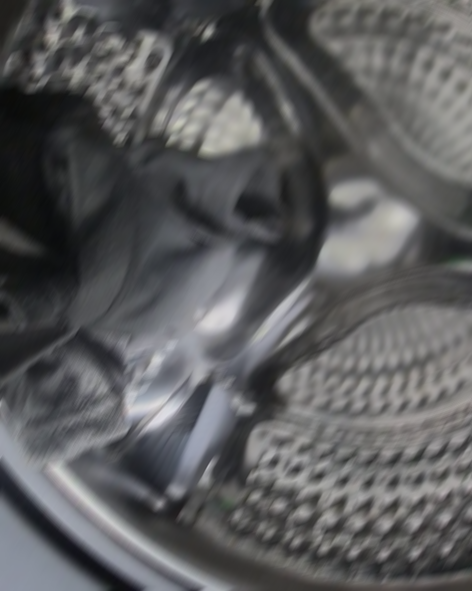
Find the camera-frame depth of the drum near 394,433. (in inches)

roughly 10.3 inches

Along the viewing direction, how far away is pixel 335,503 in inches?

roughly 8.3 inches

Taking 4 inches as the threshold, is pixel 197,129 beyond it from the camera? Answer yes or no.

yes

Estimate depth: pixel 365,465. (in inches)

roughly 9.6 inches

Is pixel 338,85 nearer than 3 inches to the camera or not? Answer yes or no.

no

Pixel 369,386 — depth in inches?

roughly 11.2 inches

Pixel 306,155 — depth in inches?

roughly 8.0 inches

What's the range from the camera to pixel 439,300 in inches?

roughly 7.6 inches

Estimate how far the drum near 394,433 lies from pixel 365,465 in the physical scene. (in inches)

roughly 2.2 inches

